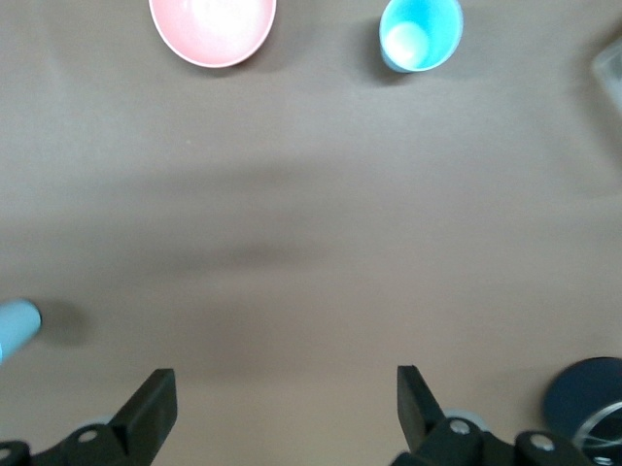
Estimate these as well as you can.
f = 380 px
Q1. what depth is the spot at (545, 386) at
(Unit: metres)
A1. 0.540 metres

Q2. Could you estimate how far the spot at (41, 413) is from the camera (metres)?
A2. 0.611 metres

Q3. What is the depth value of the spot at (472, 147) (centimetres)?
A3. 46.8 centimetres

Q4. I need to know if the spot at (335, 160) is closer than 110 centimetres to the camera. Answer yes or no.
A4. yes

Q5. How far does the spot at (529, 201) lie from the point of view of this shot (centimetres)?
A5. 47.9 centimetres

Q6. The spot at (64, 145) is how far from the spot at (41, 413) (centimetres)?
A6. 44.2 centimetres

